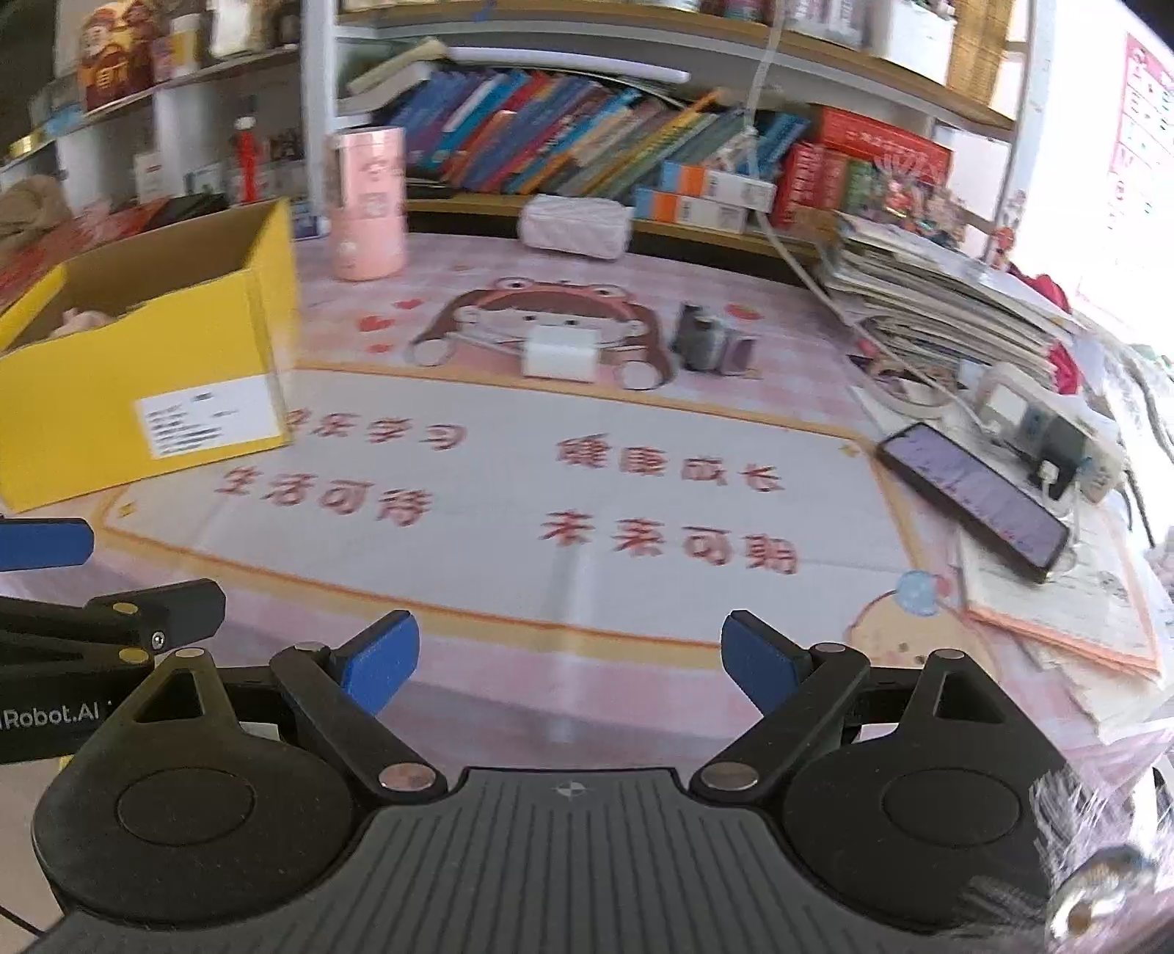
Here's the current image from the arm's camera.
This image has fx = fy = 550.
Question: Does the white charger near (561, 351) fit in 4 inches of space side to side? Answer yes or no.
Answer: yes

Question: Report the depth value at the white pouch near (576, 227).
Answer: 22.3 inches

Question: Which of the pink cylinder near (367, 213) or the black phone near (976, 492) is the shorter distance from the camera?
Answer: the black phone

